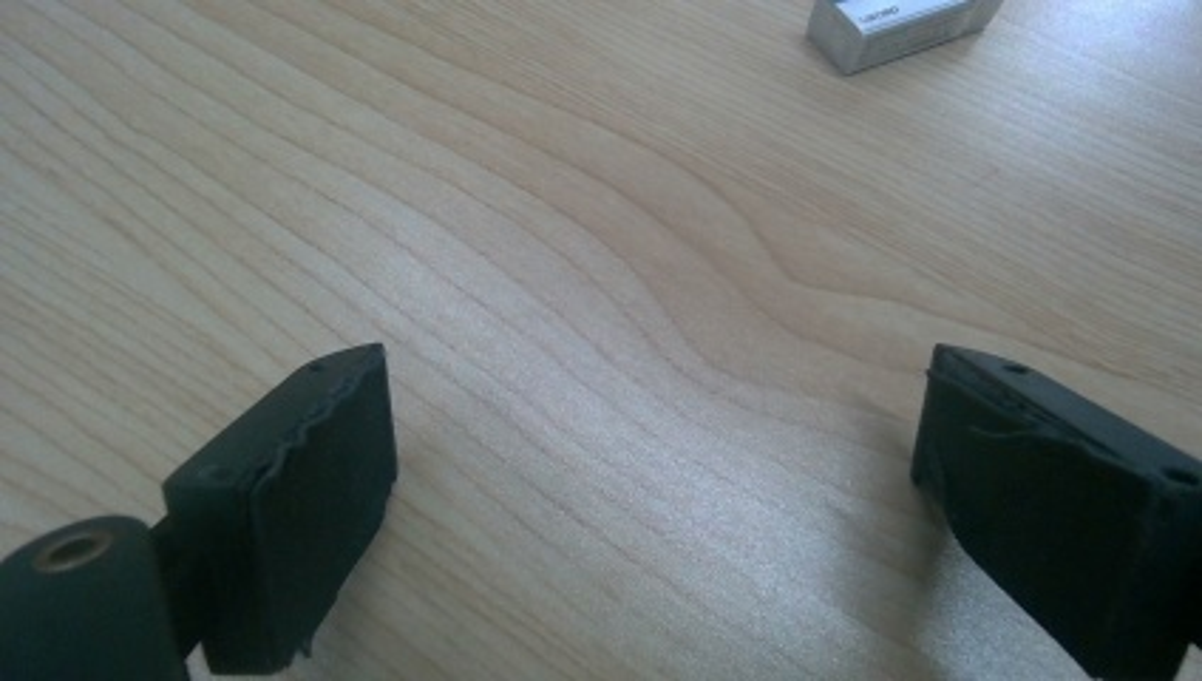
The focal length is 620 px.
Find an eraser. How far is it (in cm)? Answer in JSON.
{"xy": [866, 32], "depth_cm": 13.4}
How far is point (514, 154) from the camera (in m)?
0.132
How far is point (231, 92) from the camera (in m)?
0.142
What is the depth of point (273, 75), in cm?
14.5
